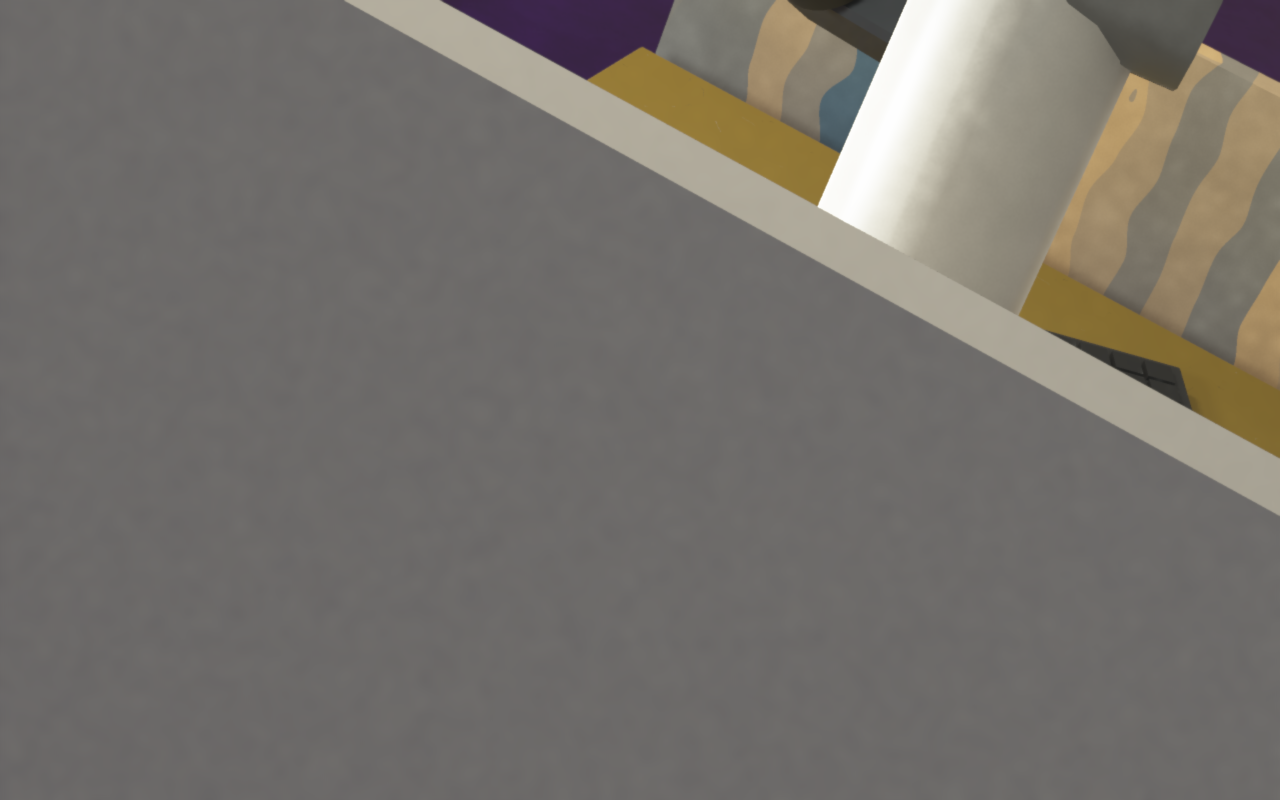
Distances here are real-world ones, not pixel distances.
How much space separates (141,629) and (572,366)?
14.8cm

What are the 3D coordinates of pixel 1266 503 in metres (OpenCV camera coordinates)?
(0.116, 0.019, 0.509)

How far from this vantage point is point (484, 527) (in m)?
0.592

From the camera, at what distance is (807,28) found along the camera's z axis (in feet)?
5.502

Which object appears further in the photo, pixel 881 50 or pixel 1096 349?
pixel 1096 349

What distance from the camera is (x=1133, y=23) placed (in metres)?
0.684

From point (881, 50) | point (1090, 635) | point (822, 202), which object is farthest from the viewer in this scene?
point (881, 50)

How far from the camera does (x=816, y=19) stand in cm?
100.6

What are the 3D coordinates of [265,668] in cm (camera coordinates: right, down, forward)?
(-8.7, 6.2, 63.7)

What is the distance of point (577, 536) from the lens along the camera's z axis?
581mm

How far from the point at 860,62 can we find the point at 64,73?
43.81 inches

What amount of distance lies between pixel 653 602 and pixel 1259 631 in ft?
0.425

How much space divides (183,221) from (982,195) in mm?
214

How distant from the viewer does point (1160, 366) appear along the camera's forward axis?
1502 mm

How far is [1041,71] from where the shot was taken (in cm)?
69.2

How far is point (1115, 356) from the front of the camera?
1495 mm

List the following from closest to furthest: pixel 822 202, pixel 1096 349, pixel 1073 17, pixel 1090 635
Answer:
pixel 1090 635 → pixel 1073 17 → pixel 822 202 → pixel 1096 349

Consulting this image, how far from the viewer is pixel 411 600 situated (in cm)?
60.9

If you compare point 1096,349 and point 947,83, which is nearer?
point 947,83

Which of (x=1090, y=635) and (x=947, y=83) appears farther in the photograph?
(x=947, y=83)

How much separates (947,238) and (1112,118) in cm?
93.7

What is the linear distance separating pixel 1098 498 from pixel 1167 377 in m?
0.993

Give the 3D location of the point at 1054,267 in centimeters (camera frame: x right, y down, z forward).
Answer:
(25.1, -8.0, 166.4)
